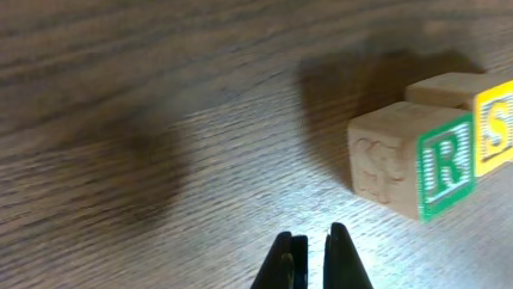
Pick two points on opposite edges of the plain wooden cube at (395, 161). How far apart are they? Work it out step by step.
Actual size ≈ 4.1 cm
Endpoints: (351, 161), (473, 161)
Size in pixels = 473 − 351 = 122 px
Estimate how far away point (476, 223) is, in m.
0.200
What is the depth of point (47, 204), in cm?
8.9
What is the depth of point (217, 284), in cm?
11.8
